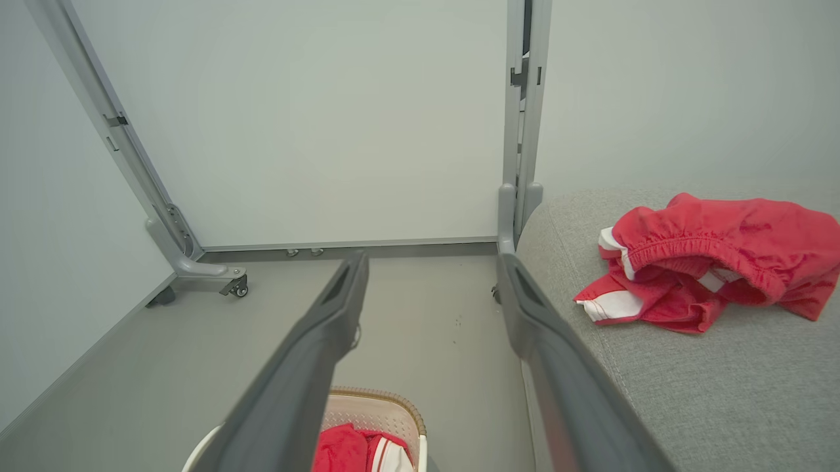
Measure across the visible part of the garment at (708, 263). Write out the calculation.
Physical size ≈ 11.2 cm
Opposite edges: (703, 332), (713, 200)
Apparent size = √((713 − 703)² + (332 − 200)²) = 132 px
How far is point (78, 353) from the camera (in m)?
0.671
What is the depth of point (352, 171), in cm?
83.8
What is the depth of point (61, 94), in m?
0.634
